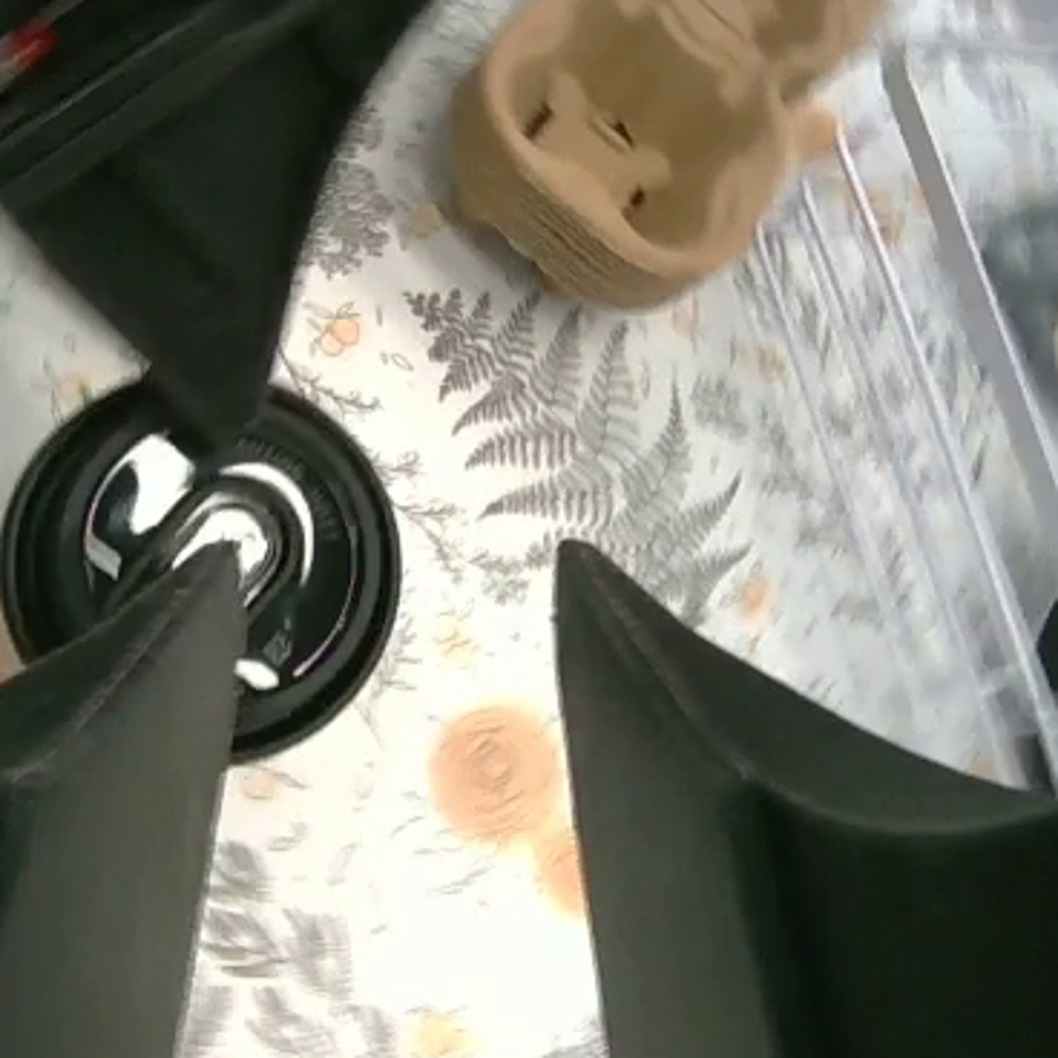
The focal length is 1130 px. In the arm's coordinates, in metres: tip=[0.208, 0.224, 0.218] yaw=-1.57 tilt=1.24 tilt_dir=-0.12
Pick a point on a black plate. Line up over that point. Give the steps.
Black plate: at (326, 648)
Spot straight below the gripper: (247, 669)
Error right in the picture ≈ 0.018 m
Error up in the picture ≈ 0.006 m
Picture right, in the arm's axes = (cos(yaw), sin(yaw)) = (cos(-1.57), sin(-1.57)) = (0.001, -1.000)
Picture up, in the arm's axes = (-sin(yaw), cos(yaw)) = (1.000, 0.001)
Move = error right · picture right + error up · picture up = 0.018 · (0.001, -1.000) + 0.006 · (1.000, 0.001) = (0.006, -0.018) m
Goal = tip + move = (0.208, 0.224) + (0.006, -0.018) = (0.214, 0.206) m
Length of the move = √(0.006² + (-0.018)²) = 0.019 m
Lined up before the move (within 0.02 m)? 0.019 < 0.02, so yes
